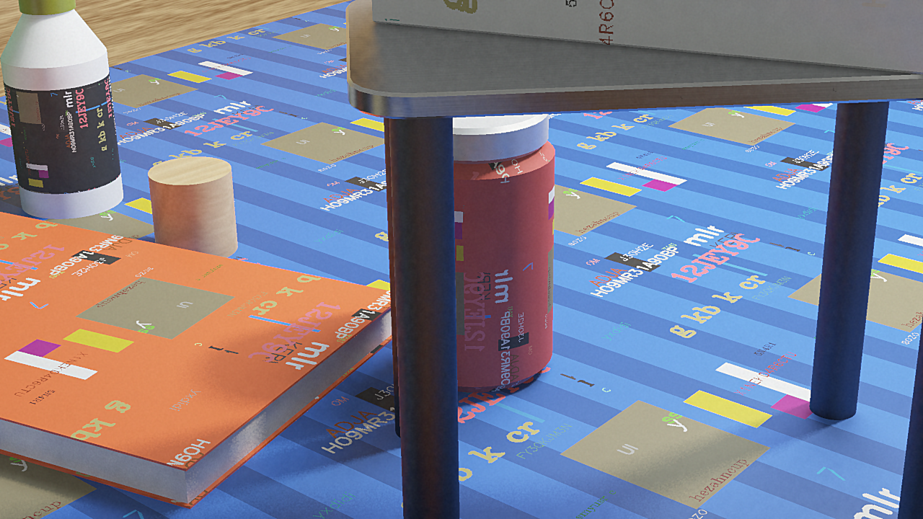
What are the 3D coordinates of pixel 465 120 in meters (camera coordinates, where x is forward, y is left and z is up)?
(0.587, -0.002, 0.056)

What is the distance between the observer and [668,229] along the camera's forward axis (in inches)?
31.16

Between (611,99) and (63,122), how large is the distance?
454mm

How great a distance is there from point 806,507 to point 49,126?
46.6 cm

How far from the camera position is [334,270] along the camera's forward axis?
2.453ft

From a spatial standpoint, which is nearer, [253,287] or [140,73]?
[253,287]

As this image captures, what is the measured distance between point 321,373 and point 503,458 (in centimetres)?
9.5

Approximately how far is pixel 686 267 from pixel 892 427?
0.570 feet

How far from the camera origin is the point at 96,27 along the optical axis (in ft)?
4.23

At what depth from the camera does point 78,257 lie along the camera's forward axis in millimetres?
723

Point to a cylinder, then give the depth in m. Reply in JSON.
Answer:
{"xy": [194, 205], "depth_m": 0.744}

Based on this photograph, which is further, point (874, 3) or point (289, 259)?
point (289, 259)

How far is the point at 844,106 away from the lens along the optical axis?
0.55 metres

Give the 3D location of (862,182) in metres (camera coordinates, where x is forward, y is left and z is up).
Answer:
(0.559, -0.154, 0.029)

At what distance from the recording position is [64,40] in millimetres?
789

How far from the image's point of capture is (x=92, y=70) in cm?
79.8

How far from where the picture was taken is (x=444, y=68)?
44.6 cm

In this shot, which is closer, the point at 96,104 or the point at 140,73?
the point at 96,104
